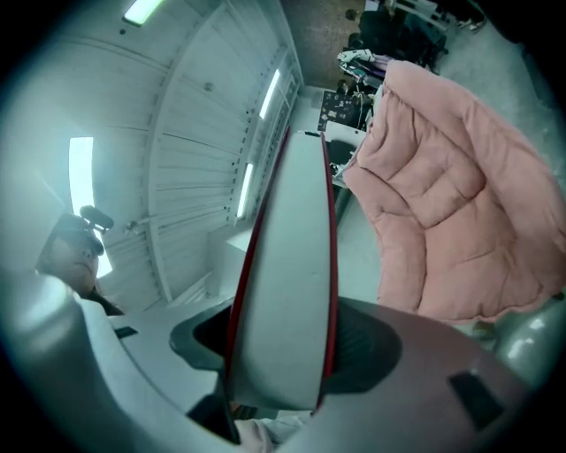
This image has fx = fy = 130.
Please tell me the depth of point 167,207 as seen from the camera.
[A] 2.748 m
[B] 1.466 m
B
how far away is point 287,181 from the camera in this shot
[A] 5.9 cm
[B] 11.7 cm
B
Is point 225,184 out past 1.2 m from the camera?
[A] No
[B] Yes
B
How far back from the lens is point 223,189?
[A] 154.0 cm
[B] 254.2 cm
B
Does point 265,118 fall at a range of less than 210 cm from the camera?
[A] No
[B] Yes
A
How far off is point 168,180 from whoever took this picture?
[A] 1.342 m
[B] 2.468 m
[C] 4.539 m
A
